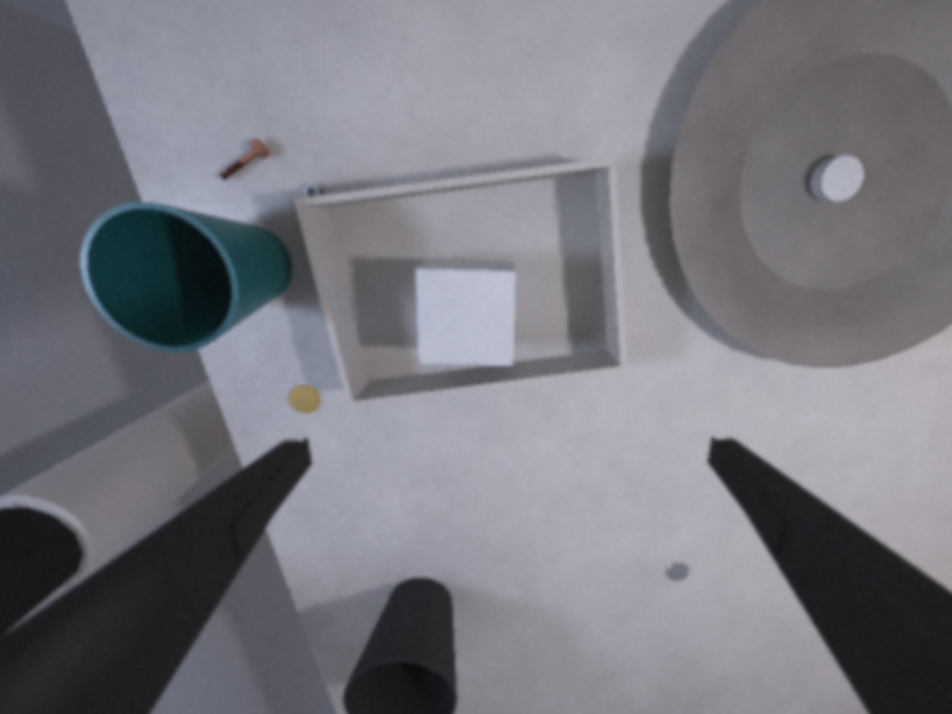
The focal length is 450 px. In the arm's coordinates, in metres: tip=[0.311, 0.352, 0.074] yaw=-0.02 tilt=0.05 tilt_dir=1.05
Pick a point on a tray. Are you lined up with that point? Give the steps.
Tray: pixel (471, 226)
Where the gripper would land: (505, 319)
Error right in the picture ≈ -0.023 m
Error up in the picture ≈ 0.054 m
Picture right, in the arm's axes = (cos(yaw), sin(yaw)) = (cos(-0.02), sin(-0.02)) = (1.000, -0.020)
Picture up, in the arm's axes = (-sin(yaw), cos(yaw)) = (0.020, 1.000)
Move = error right × picture right + error up × picture up = -0.023 × (1.000, -0.020) + 0.054 × (0.020, 1.000) = (-0.022, 0.054) m
Goal = tip + move = (0.311, 0.352) + (-0.022, 0.054) = (0.289, 0.406) m
Distance to move = √((-0.022)² + 0.054²) = 0.058 m
Lined up (within 0.02 m)? 0.058 ≥ 0.02, so no
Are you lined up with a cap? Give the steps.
Cap: pixel (837, 179)
Where the gripper would land: (505, 319)
Error right in the picture ≈ 0.225 m
Error up in the picture ≈ 0.086 m
Picture right, in the arm's axes = (cos(yaw), sin(yaw)) = (cos(-0.02), sin(-0.02)) = (1.000, -0.020)
Picture up, in the arm's axes = (-sin(yaw), cos(yaw)) = (0.020, 1.000)
Move = error right × picture right + error up × picture up = 0.225 × (1.000, -0.020) + 0.086 × (0.020, 1.000) = (0.227, 0.081) m
Goal = tip + move = (0.311, 0.352) + (0.227, 0.081) = (0.538, 0.433) m
Distance to move = √(0.227² + 0.081²) = 0.241 m
Lined up (within 0.02 m)? 0.241 ≥ 0.02, so no
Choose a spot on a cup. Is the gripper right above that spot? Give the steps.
Cup: pixel (179, 274)
Where the gripper would land: (505, 319)
Error right in the picture ≈ -0.206 m
Error up in the picture ≈ 0.023 m
Picture right, in the arm's axes = (cos(yaw), sin(yaw)) = (cos(-0.02), sin(-0.02)) = (1.000, -0.020)
Picture up, in the arm's axes = (-sin(yaw), cos(yaw)) = (0.020, 1.000)
Move = error right × picture right + error up × picture up = -0.206 × (1.000, -0.020) + 0.023 × (0.020, 1.000) = (-0.206, 0.027) m
Goal = tip + move = (0.311, 0.352) + (-0.206, 0.027) = (0.105, 0.379) m
Distance to move = √((-0.206)² + 0.027²) = 0.208 m
Lined up (within 0.02 m)? 0.208 ≥ 0.02, so no
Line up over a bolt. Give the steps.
Bolt: pixel (246, 158)
Where the gripper would land: (505, 319)
Error right in the picture ≈ -0.168 m
Error up in the picture ≈ 0.095 m
Picture right, in the arm's axes = (cos(yaw), sin(yaw)) = (cos(-0.02), sin(-0.02)) = (1.000, -0.020)
Picture up, in the arm's axes = (-sin(yaw), cos(yaw)) = (0.020, 1.000)
Move = error right × picture right + error up × picture up = -0.168 × (1.000, -0.020) + 0.095 × (0.020, 1.000) = (-0.166, 0.098) m
Goal = tip + move = (0.311, 0.352) + (-0.166, 0.098) = (0.145, 0.450) m
Distance to move = √((-0.166)² + 0.098²) = 0.193 m
Lined up to begin with (within 0.02 m)? 0.193 ≥ 0.02, so no
